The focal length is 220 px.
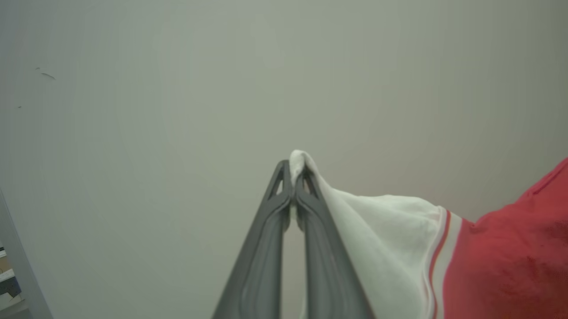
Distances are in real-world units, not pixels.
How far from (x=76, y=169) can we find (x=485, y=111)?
70.7 cm

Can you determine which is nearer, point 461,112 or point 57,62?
point 461,112

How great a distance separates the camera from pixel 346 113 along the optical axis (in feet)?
1.172

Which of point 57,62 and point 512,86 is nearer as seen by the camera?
point 512,86

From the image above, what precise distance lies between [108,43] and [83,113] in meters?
0.135

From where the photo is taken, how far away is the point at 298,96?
0.341m

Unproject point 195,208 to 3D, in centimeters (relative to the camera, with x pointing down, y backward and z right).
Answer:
(9.4, -35.1, -14.6)

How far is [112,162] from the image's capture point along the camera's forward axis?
0.363 metres

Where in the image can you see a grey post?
[17,257]

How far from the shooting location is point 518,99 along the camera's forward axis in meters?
0.353

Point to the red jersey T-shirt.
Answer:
(501,266)

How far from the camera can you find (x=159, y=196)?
1.136ft

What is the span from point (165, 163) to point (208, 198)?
0.089 meters

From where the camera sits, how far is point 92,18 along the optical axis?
0.382m

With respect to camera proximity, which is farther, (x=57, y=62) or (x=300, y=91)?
(x=57, y=62)

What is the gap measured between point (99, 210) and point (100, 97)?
0.199 meters

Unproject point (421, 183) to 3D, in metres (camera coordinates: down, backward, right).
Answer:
(0.052, -0.355, 0.227)

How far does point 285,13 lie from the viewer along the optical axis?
1.222 ft

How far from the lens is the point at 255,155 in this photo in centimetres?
35.2
